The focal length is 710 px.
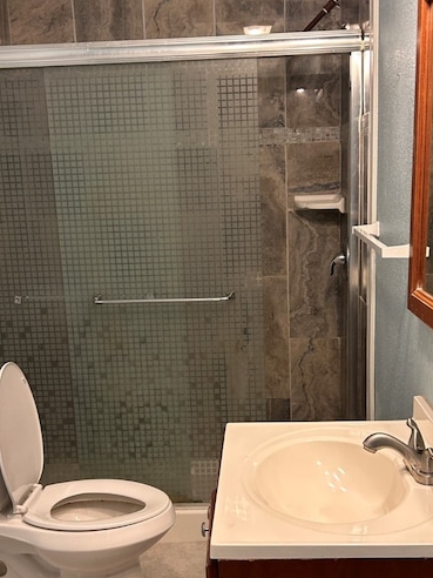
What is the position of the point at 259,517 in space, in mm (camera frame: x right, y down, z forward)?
(79, 414, 1254)

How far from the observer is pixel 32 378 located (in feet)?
9.42

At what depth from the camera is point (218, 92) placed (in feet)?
8.92

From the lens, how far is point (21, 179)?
276cm

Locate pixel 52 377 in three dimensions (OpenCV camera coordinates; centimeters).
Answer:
(-67, 36, 287)

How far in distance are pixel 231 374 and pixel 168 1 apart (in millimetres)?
1606

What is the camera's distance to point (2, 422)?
220cm

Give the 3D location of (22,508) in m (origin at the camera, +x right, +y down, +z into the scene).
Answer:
(-0.62, 0.70, 2.24)

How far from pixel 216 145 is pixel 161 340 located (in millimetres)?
793

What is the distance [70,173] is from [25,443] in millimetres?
1037

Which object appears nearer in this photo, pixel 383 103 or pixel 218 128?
pixel 383 103

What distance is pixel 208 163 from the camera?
2.76m

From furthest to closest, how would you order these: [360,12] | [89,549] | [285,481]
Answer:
[360,12] → [89,549] → [285,481]

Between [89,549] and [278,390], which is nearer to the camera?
[89,549]

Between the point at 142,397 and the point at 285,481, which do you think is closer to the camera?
the point at 285,481

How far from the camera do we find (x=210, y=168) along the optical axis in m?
2.76

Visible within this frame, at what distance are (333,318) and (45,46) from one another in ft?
4.97

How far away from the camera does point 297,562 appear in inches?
45.5

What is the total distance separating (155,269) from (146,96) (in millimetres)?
648

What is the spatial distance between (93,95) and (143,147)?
0.86ft

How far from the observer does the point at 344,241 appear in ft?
9.31

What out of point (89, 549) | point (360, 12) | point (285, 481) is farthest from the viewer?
point (360, 12)

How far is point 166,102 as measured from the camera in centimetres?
271
